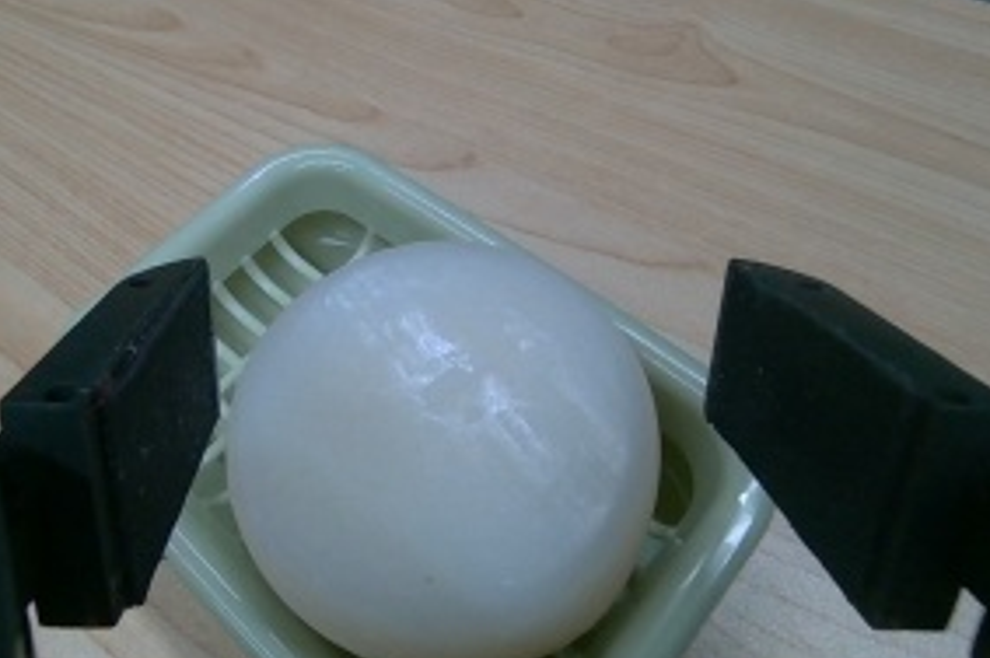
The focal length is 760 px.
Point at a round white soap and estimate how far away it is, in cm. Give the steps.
Location: (446, 432)
Edge pixels: (229, 458), (655, 458)
Apparent size = 655 − 229 = 426 px
Actual size ≈ 6.2 cm
Depth = focal length × actual size / apparent size = 760 × 6.2 / 426 = 11.1 cm
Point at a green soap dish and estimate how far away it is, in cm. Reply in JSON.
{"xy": [323, 204], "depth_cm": 17.3}
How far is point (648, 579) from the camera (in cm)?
11.7
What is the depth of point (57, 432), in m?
0.066
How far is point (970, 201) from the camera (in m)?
0.180
